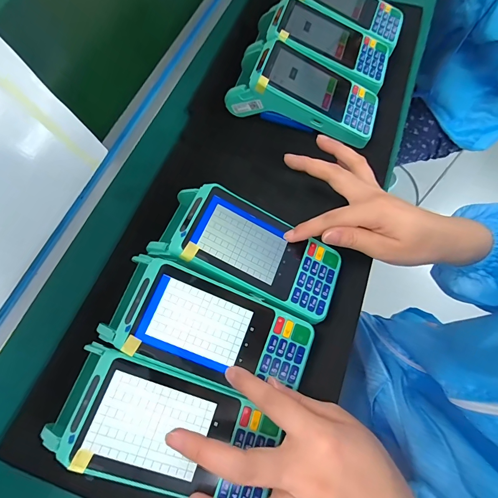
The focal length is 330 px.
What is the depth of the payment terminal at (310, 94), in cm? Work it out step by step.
Edge pixels: (226, 93), (372, 131)
Actual span ≈ 17.7 cm
Span in the image = √((372 - 226)² + (131 - 93)²) = 151 px
Depth = focal length × actual span / span in the image = 330 × 17.7 / 151 = 38.7 cm
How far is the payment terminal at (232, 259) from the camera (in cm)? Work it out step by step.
Edge pixels: (172, 216), (335, 285)
Actual span ≈ 16.4 cm
Span in the image = √((335 - 172)² + (285 - 216)²) = 177 px
Depth = focal length × actual span / span in the image = 330 × 16.4 / 177 = 30.6 cm
